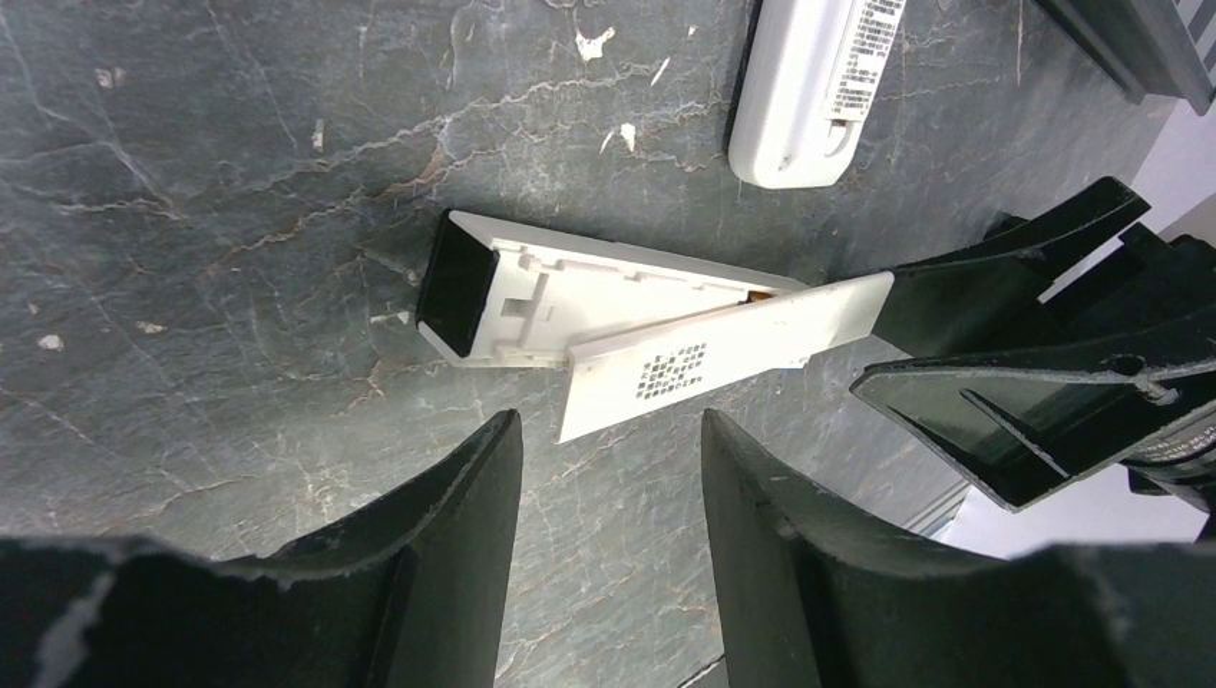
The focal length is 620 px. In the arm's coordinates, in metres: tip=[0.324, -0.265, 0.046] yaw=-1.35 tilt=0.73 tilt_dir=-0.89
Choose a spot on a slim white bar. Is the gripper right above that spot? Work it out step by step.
Slim white bar: at (574, 294)
Spot straight below the gripper: (582, 400)
Offset right in the picture ≈ 0.000 m
Offset up in the picture ≈ 0.030 m
Picture right, in the arm's axes = (cos(yaw), sin(yaw)) = (cos(-1.35), sin(-1.35)) = (0.219, -0.976)
Picture up, in the arm's axes = (-sin(yaw), cos(yaw)) = (0.976, 0.219)
Move = offset right * picture right + offset up * picture up = 0.000 * (0.219, -0.976) + 0.030 * (0.976, 0.219) = (0.029, 0.007) m
New position = tip + move = (0.324, -0.265) + (0.029, 0.007) = (0.353, -0.258) m
Length of the move = sqrt(0.029^2 + 0.007^2) = 0.030 m
Lined up (within 0.02 m)? 0.030 >= 0.02, so no
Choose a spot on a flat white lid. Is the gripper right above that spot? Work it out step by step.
Flat white lid: at (719, 357)
Spot straight below the gripper: (582, 400)
Offset right in the picture ≈ 0.051 m
Offset up in the picture ≈ -0.009 m, after correcting for the viewing angle (in raw pixels, the point is above the landing spot)
Picture right, in the arm's axes = (cos(yaw), sin(yaw)) = (cos(-1.35), sin(-1.35)) = (0.219, -0.976)
Picture up, in the arm's axes = (-sin(yaw), cos(yaw)) = (0.976, 0.219)
Move = offset right * picture right + offset up * picture up = 0.051 * (0.219, -0.976) + (-0.009) * (0.976, 0.219) = (0.002, -0.052) m
New position = tip + move = (0.324, -0.265) + (0.002, -0.052) = (0.326, -0.317) m
Length of the move = sqrt(0.002^2 + (-0.052)^2) = 0.052 m
Lined up (within 0.02 m)? 0.052 >= 0.02, so no
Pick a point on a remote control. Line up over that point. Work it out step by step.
Remote control: at (810, 79)
Spot straight below the gripper: (582, 400)
Offset right in the picture ≈ 0.079 m
Offset up in the picture ≈ 0.066 m
Picture right, in the arm's axes = (cos(yaw), sin(yaw)) = (cos(-1.35), sin(-1.35)) = (0.219, -0.976)
Picture up, in the arm's axes = (-sin(yaw), cos(yaw)) = (0.976, 0.219)
Move = offset right * picture right + offset up * picture up = 0.079 * (0.219, -0.976) + 0.066 * (0.976, 0.219) = (0.082, -0.063) m
New position = tip + move = (0.324, -0.265) + (0.082, -0.063) = (0.406, -0.328) m
Length of the move = sqrt(0.082^2 + (-0.063)^2) = 0.103 m
Lined up before the move (within 0.02 m)? 0.103 >= 0.02, so no
